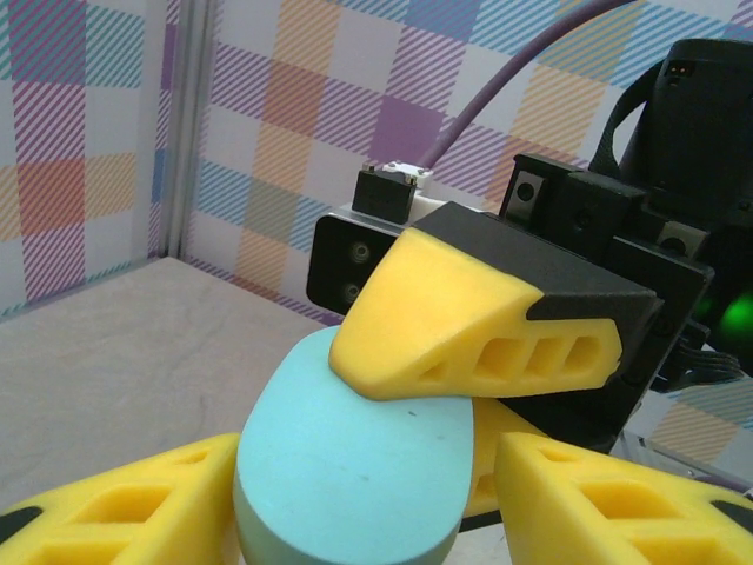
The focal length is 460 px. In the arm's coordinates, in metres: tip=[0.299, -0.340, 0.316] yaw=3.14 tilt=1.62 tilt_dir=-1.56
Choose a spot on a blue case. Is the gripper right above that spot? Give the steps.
Blue case: pixel (354, 472)
Where the gripper would land: (373, 458)
Gap right in the picture ≈ -0.007 m
Gap up in the picture ≈ -0.017 m
Picture right, in the arm's axes = (cos(yaw), sin(yaw)) = (cos(3.14), sin(3.14)) = (-1.000, 0.002)
Picture up, in the arm's axes = (-sin(yaw), cos(yaw)) = (-0.002, -1.000)
Move = gap right · picture right + gap up · picture up = -0.007 · (-1.000, 0.002) + (-0.017) · (-0.002, -1.000) = (0.007, 0.017) m
Target = tip + move = (0.299, -0.340) + (0.007, 0.017) = (0.306, -0.323) m
Length of the move = √(0.007² + 0.017²) = 0.018 m
Lined up (within 0.02 m)? 0.018 < 0.02, so yes
